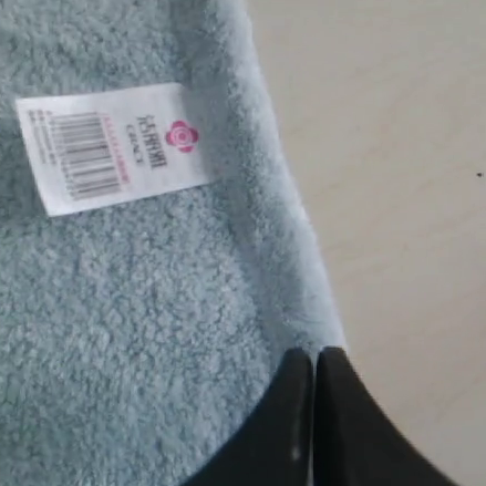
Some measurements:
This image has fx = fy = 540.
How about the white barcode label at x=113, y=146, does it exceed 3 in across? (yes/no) no
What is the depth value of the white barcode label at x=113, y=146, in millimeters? about 159 mm
